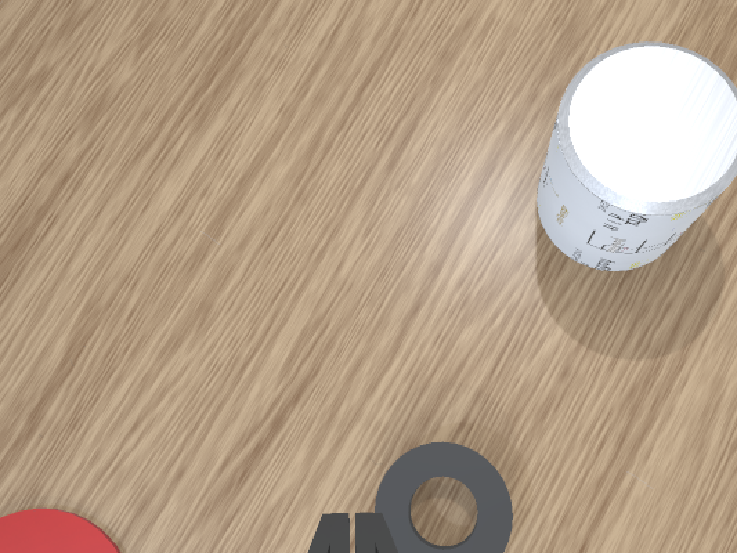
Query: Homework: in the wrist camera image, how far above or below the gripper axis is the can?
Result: Up by 0.4 centimeters.
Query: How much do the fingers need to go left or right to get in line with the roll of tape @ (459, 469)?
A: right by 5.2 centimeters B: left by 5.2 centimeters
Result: A
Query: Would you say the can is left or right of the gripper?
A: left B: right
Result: B
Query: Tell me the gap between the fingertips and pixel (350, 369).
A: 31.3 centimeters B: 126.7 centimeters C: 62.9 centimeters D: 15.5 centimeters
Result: A
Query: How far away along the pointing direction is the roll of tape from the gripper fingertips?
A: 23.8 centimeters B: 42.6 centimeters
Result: A
